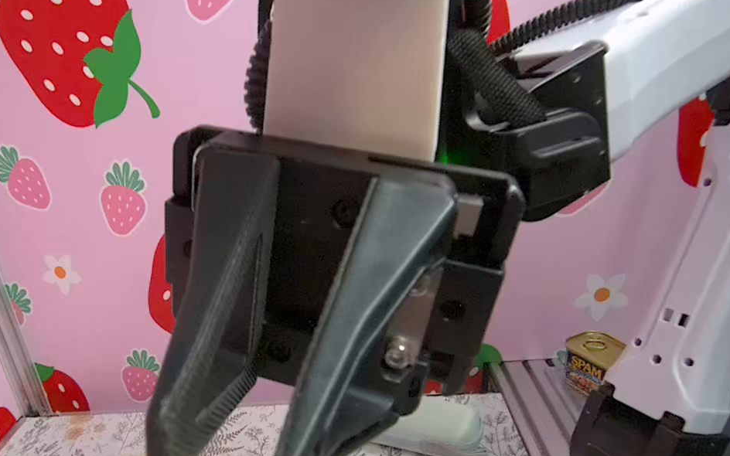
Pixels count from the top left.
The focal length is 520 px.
The range from the camera to the point at (x=181, y=336) is 10 centimetres.
In the comparison between the point at (x=222, y=209) and the point at (x=639, y=95), the closer to the camera is the point at (x=222, y=209).
Measured from the camera, the farther of the point at (x=15, y=121) and the point at (x=278, y=122) is the point at (x=15, y=121).
From the lens, the point at (x=297, y=7) is about 14 centimetres away.
A straight line from the point at (x=222, y=209) to the point at (x=72, y=126) would be 64 centimetres long.
